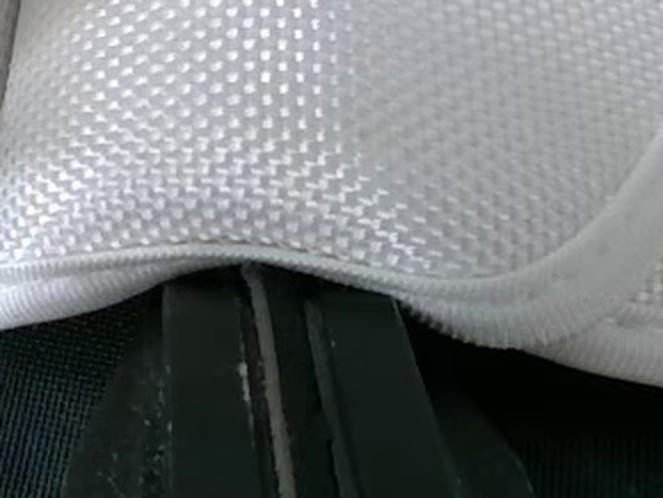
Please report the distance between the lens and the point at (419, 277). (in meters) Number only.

0.075

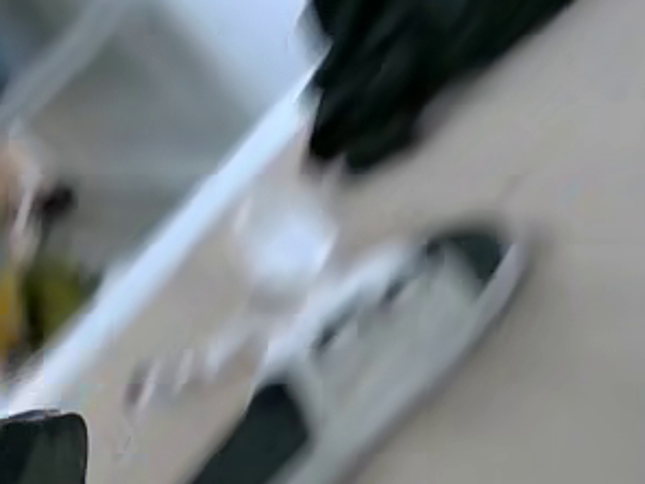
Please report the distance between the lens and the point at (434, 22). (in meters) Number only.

0.718

